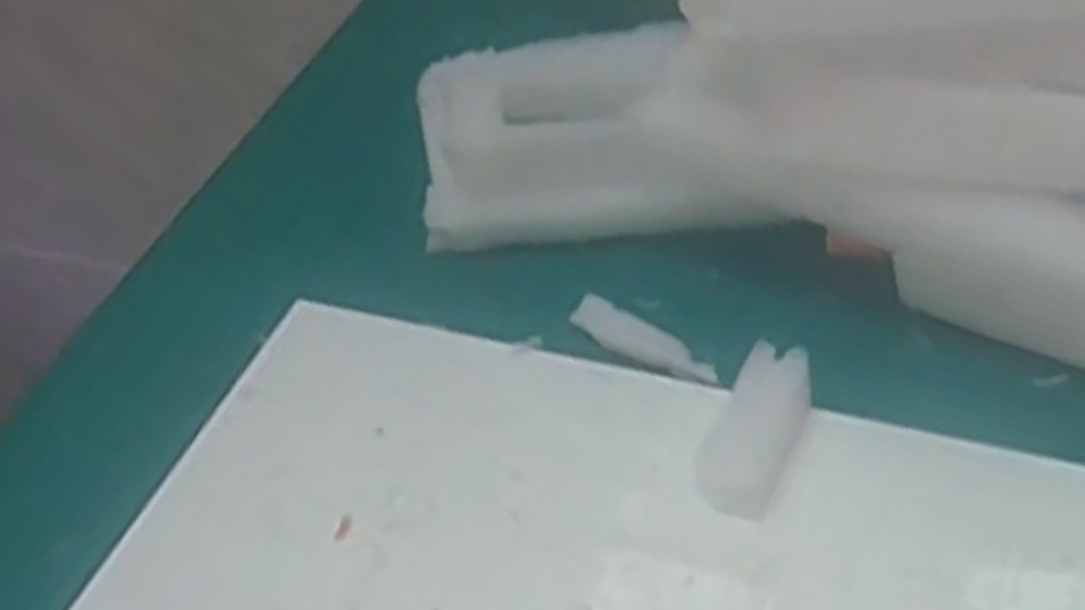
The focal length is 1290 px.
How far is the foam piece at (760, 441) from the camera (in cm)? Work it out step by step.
Endpoints: (796, 346), (719, 511)
Real size: about 6.3 cm
Size in pixels = sqrt((796 - 719)^2 + (511 - 346)^2) = 182 px
Distance = focal length * real size / size in pixels = 1290 * 6.3 / 182 = 44.7 cm
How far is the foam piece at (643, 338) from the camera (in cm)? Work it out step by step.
Endpoints: (576, 308), (718, 383)
Real size: about 6.1 cm
Size in pixels = sqrt((718 - 576)^2 + (383 - 308)^2) = 161 px
Distance = focal length * real size / size in pixels = 1290 * 6.1 / 161 = 48.9 cm
